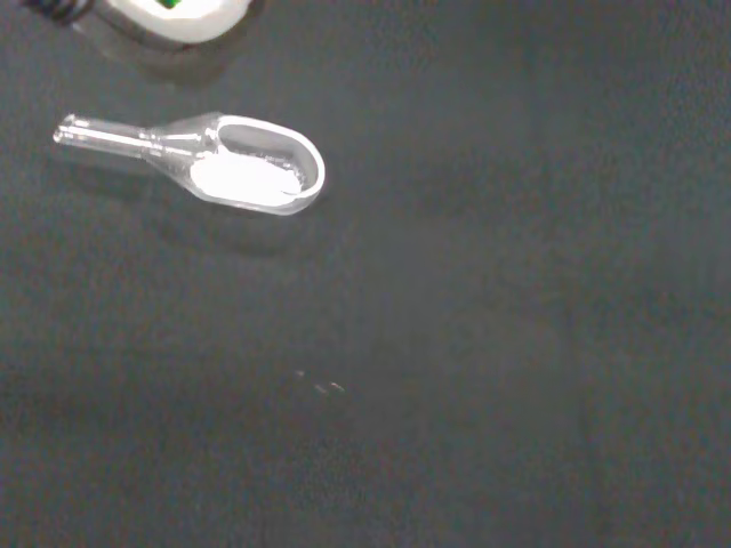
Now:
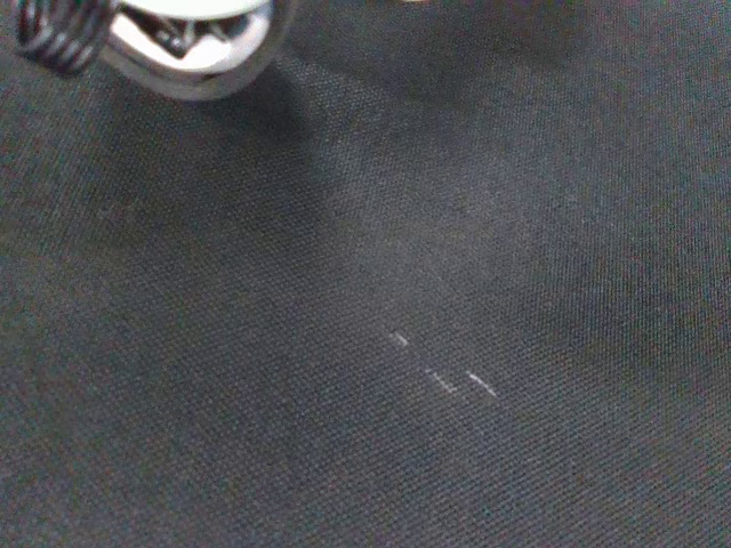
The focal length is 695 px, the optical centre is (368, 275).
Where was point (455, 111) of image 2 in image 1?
[318, 262]
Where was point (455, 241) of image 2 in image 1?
[324, 325]
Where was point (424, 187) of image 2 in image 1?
[307, 302]
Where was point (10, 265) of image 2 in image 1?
[135, 368]
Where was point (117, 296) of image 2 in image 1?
[180, 374]
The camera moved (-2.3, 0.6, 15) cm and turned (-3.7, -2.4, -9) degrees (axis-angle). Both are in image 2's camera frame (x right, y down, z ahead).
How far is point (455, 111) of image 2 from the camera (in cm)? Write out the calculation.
Same point in image 1: (318, 262)
Lens distortion: small
Without the rotation = (318, 262) rotated by (3.7, 2.4, 9) degrees = (353, 212)
Disparity in x = 353 − 455 = -102 px
Pixels from centre = 353 − 368 = -15 px
Depth = (focal length × move right − pixels from centre × move ahead) ÷ disparity = (695 × (-2.3) − (-15) × 15) ÷ (-102) = (-1598.5 − (-225)) ÷ (-102) = -1373.5 ÷ (-102) = 13.5 cm
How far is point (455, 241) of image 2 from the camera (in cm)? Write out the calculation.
Same point in image 1: (324, 325)
Lens distortion: small
Without the rotation = (324, 325) rotated by (3.7, 2.4, 9) degrees = (349, 275)
Disparity in x = 349 − 455 = -106 px
Pixels from centre = 349 − 368 = -19 px
Depth = (focal length × move right − pixels from centre × move ahead) ÷ disparity = (695 × (-2.3) − (-19) × 15) ÷ (-106) = (-1598.5 − (-285)) ÷ (-106) = -1313.5 ÷ (-106) = 12.4 cm
